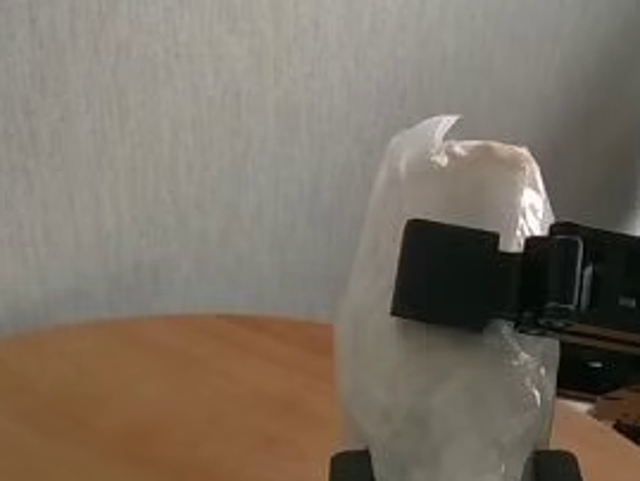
The estimated depth of the sandbag near x=455, y=425 from the camera is 15.8 cm.
Pixel x=312, y=396 lies at roughly 50.6 cm from the camera.
From the lens, pixel x=113, y=1 is about 53.7 cm away.
From the lens, pixel x=262, y=301 is about 75.5 cm away.
The estimated depth of pixel x=115, y=58 from the camera is 55.4 cm.
The range from the camera to pixel x=603, y=29 is 100.6 cm.
